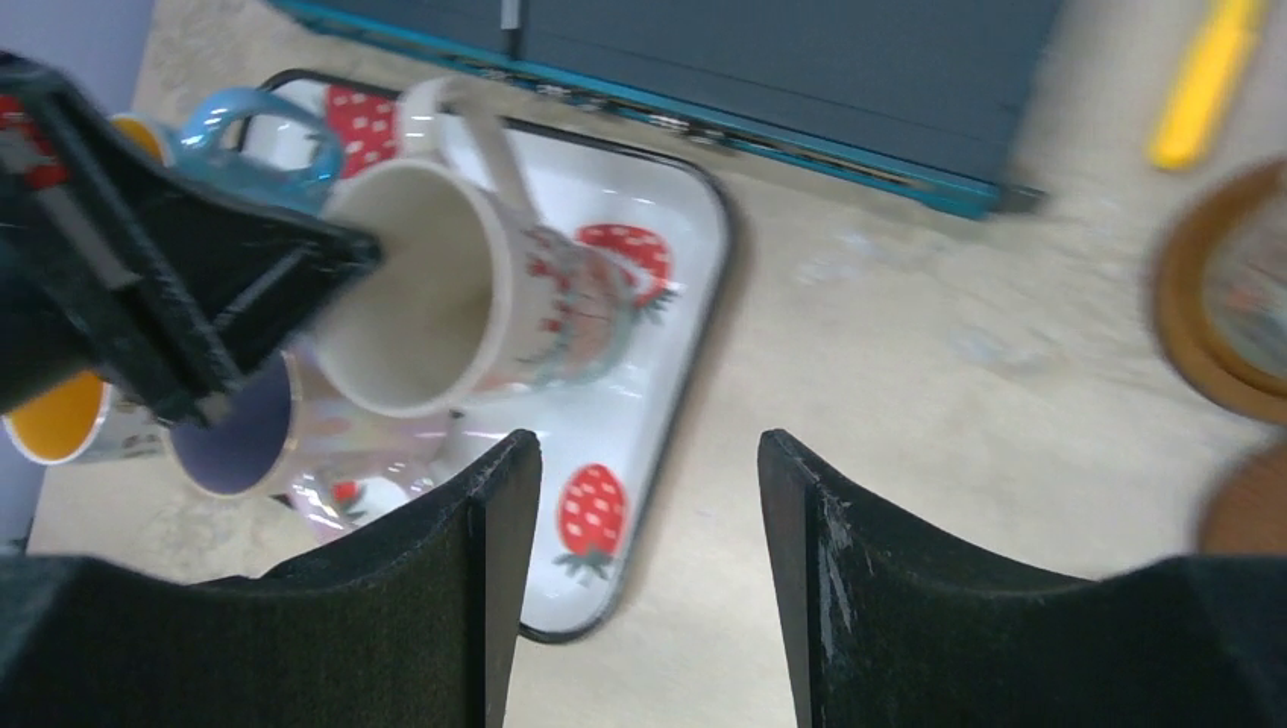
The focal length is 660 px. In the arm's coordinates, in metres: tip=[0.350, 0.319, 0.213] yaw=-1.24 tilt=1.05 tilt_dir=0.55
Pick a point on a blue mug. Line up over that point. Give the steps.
Blue mug: at (199, 155)
Where the gripper would land: (794, 446)
Offset right in the picture: about -0.270 m
Offset up in the picture: about 0.146 m
Picture right, in the arm's axes = (cos(yaw), sin(yaw)) = (cos(-1.24), sin(-1.24)) = (0.325, -0.946)
Picture up, in the arm's axes = (-sin(yaw), cos(yaw)) = (0.946, 0.325)
Move = offset right * picture right + offset up * picture up = -0.270 * (0.325, -0.946) + 0.146 * (0.946, 0.325) = (0.050, 0.303) m
Goal = tip + move = (0.350, 0.319) + (0.050, 0.303) = (0.400, 0.622) m
Length of the move = sqrt(0.050^2 + 0.303^2) = 0.307 m
Lined up to begin with (within 0.02 m)? 0.307 >= 0.02, so no
